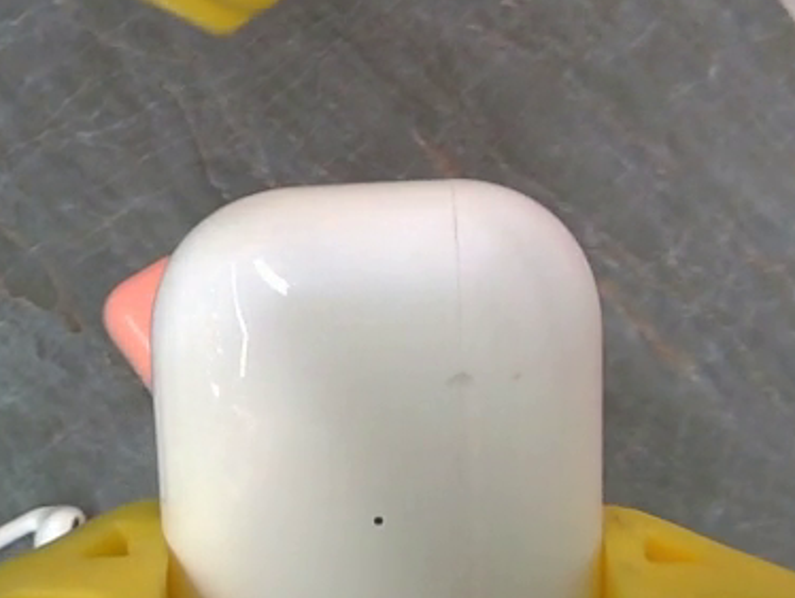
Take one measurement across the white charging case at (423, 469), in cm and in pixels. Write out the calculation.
Actual size ≈ 4.4 cm
Endpoints: (160, 469), (600, 469)
Apparent size = 600 - 160 = 440 px
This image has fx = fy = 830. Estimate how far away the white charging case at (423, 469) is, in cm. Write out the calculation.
Distance from the camera = focal length × actual size / apparent size = 830 × 4.4 / 440 = 8.3 cm
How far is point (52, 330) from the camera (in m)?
0.305
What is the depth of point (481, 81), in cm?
43.0
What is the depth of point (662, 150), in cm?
45.6
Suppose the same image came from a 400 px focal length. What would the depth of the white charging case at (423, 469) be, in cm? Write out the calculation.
Distance from the camera = focal length × actual size / apparent size = 400 × 4.4 / 440 = 4.0 cm
